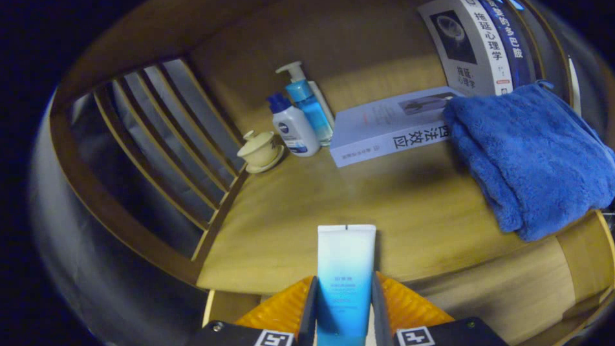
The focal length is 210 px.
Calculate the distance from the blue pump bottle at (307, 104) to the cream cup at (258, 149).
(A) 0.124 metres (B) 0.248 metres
(A)
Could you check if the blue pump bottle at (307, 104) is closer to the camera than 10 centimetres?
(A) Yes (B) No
(B)
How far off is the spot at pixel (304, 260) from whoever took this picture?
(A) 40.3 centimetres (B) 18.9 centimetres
(B)
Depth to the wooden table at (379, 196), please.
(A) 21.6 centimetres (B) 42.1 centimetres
(A)
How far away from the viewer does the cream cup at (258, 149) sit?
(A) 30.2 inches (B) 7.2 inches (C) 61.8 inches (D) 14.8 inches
(D)
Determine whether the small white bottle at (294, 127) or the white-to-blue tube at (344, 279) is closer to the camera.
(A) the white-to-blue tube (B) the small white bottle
(A)
